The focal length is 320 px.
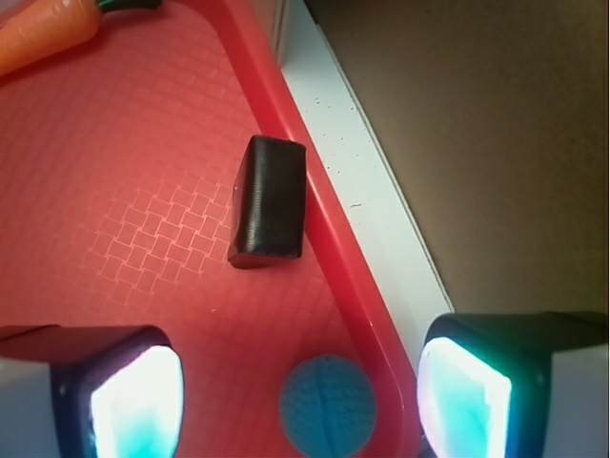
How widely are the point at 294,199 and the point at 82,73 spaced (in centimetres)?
13.2

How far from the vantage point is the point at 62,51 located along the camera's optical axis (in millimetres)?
149

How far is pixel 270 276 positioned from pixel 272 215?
5.4 cm

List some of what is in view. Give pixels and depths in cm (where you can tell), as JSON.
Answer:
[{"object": "orange carrot", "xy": [43, 32], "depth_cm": 13.5}, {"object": "black box", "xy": [269, 200], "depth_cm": 10.7}, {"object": "blue ball", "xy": [326, 404]}]

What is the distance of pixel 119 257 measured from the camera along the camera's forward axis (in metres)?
0.142

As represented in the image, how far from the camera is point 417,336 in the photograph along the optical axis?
0.167m

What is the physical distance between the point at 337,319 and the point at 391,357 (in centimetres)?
3.0

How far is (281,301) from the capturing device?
0.501 ft

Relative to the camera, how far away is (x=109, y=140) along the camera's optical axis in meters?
0.148

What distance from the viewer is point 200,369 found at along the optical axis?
14.2 cm

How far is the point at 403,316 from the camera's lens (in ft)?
0.547

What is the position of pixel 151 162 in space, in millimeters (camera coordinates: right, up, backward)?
(-67, 34, -150)

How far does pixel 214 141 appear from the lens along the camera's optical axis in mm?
157

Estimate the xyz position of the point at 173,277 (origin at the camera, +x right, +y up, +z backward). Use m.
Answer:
(-0.054, -0.020, -0.146)

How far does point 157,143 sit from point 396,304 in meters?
0.148
